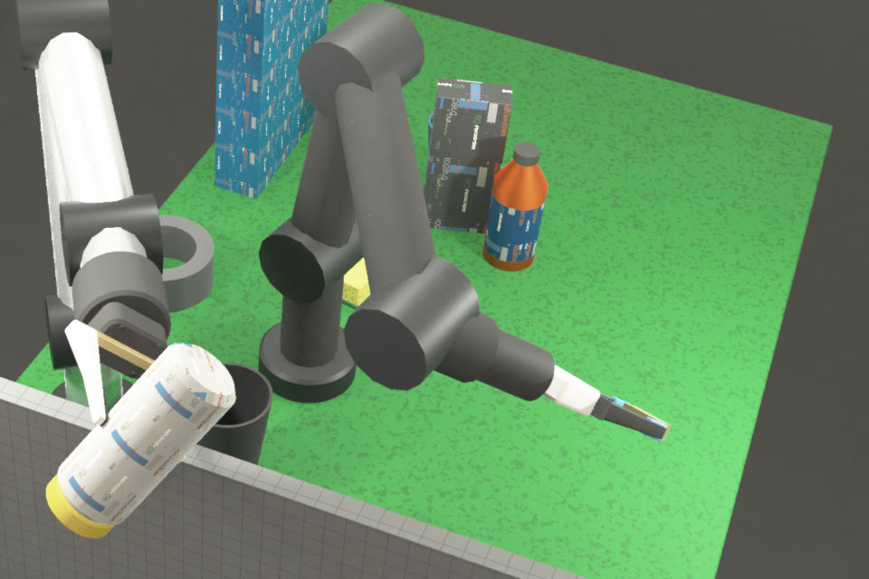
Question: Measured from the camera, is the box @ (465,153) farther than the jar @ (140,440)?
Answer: Yep.

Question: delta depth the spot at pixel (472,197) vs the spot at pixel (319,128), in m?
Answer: Just about 0.42 m.

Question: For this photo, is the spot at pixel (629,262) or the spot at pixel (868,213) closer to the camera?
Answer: The spot at pixel (629,262) is nearer the lens.

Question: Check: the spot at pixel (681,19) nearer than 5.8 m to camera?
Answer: Yep.

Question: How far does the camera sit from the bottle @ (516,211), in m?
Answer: Maybe 1.74 m.

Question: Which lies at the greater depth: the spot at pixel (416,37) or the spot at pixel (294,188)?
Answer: The spot at pixel (294,188) is deeper.

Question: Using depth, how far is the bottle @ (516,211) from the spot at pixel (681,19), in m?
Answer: Close to 2.23 m.

